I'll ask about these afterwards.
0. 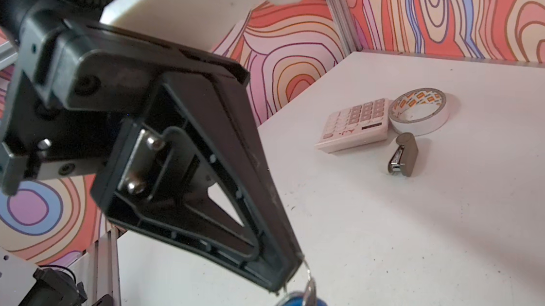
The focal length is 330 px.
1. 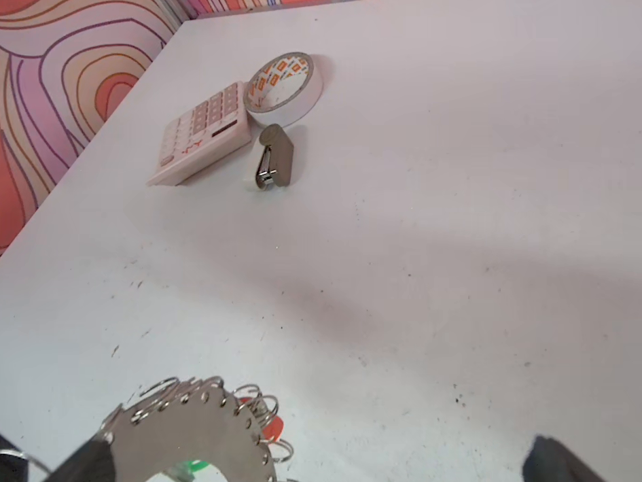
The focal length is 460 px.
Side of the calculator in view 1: left.
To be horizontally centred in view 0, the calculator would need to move left.
